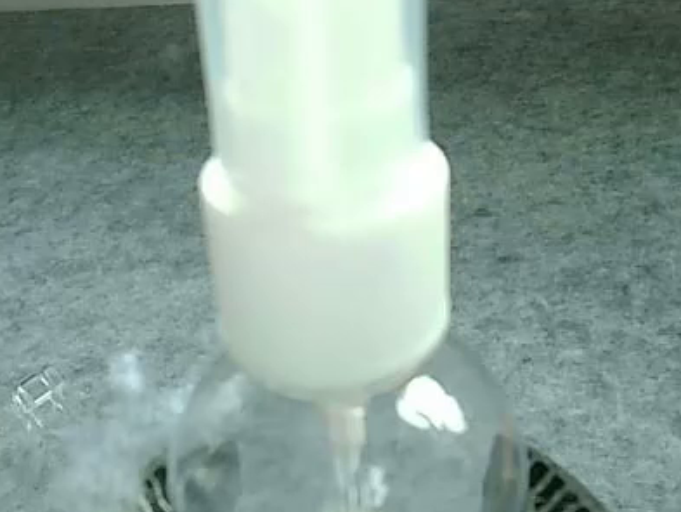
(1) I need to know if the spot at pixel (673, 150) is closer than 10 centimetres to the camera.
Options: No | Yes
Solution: No
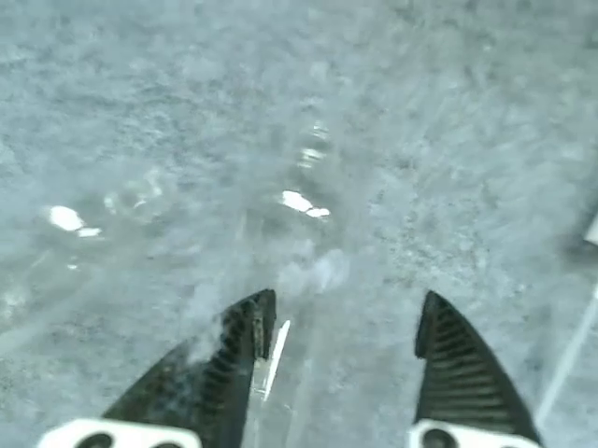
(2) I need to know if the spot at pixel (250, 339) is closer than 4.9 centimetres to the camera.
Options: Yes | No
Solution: No
